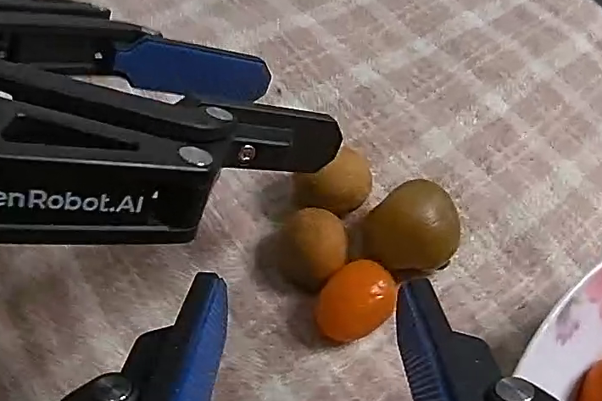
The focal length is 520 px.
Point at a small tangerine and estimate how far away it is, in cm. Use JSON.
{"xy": [356, 302], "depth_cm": 16.0}
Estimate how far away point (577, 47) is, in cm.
25.5
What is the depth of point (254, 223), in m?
0.196
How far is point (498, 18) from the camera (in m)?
0.269
